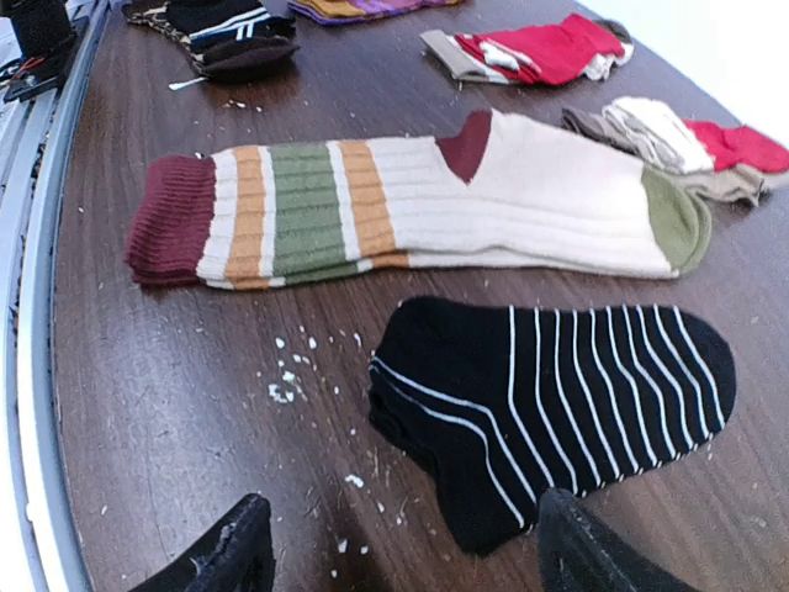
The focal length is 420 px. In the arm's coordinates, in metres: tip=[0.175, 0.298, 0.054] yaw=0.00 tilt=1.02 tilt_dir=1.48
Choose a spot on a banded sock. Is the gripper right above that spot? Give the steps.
Banded sock: at (248, 216)
Spot straight below the gripper: (389, 526)
Offset right in the image ~ -0.067 m
Offset up in the image ~ 0.128 m
Image right, in the arm's axes = (cos(yaw), sin(yaw)) = (cos(0.00), sin(0.00)) = (1.000, 0.000)
Image up, in the arm's axes = (-sin(yaw), cos(yaw)) = (0.000, 1.000)
Move = offset right * image right + offset up * image up = -0.067 * (1.000, 0.000) + 0.128 * (0.000, 1.000) = (-0.067, 0.128) m
Goal = tip + move = (0.175, 0.298) + (-0.067, 0.128) = (0.108, 0.426) m
Distance to move = sqrt((-0.067)**2 + 0.128**2) = 0.144 m
Lined up (within 0.02 m)? 0.144 >= 0.02, so no
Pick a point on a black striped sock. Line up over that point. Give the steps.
Black striped sock: at (513, 403)
Spot straight below the gripper: (389, 526)
Offset right in the image ~ 0.047 m
Offset up in the image ~ 0.044 m
Image right, in the arm's axes = (cos(yaw), sin(yaw)) = (cos(0.00), sin(0.00)) = (1.000, 0.000)
Image up, in the arm's axes = (-sin(yaw), cos(yaw)) = (0.000, 1.000)
Move = offset right * image right + offset up * image up = 0.047 * (1.000, 0.000) + 0.044 * (0.000, 1.000) = (0.047, 0.044) m
Goal = tip + move = (0.175, 0.298) + (0.047, 0.044) = (0.222, 0.342) m
Distance to move = sqrt(0.047**2 + 0.044**2) = 0.064 m
Lined up already (within 0.02 m)? 0.064 >= 0.02, so no
